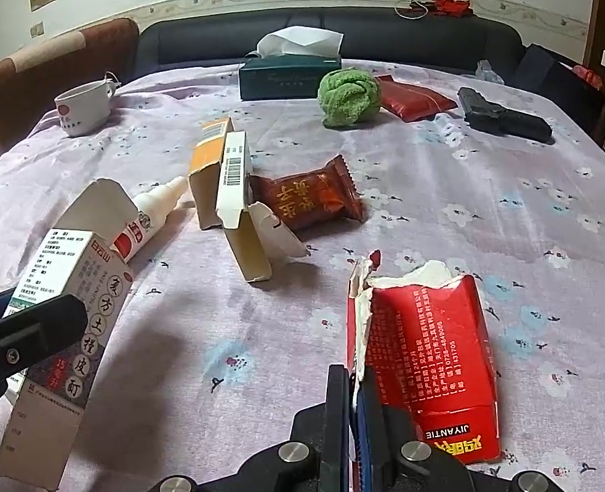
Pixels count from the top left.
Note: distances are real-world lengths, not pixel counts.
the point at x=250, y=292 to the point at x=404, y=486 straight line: 15.4 centimetres.
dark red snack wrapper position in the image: x=311, y=201
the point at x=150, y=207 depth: 24.4 centimetres.
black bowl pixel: Not in the image.
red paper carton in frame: Yep.
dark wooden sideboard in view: Nope.
